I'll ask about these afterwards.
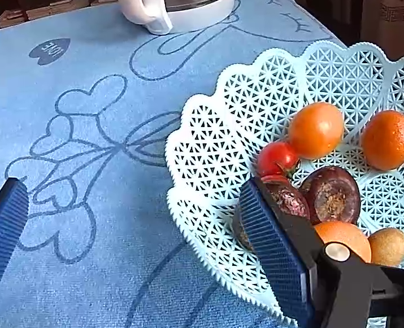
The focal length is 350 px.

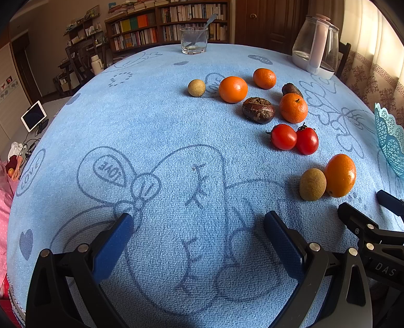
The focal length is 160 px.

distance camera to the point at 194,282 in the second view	8.1 cm
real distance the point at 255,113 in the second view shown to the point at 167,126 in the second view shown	9.8 cm
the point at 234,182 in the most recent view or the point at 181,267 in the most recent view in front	the point at 181,267 in the most recent view
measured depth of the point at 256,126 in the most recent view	17.1 cm
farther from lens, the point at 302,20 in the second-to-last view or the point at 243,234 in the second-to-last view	the point at 302,20 in the second-to-last view
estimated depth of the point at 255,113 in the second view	16.4 cm
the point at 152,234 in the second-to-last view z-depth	21.5 cm
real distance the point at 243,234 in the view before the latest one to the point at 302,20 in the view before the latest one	31.6 cm
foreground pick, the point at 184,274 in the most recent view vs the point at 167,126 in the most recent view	the point at 184,274 in the most recent view
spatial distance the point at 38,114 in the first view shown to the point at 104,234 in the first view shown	17.3 cm
